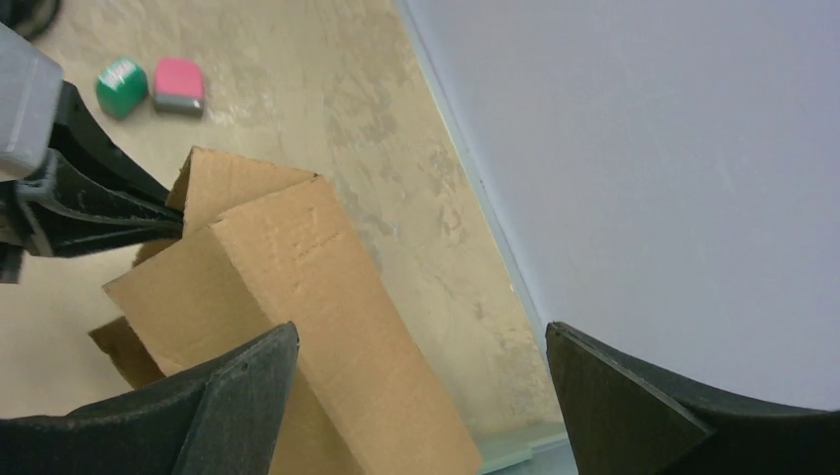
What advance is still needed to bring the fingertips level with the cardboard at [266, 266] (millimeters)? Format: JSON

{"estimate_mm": 35}

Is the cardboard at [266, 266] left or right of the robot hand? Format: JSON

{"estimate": "left"}

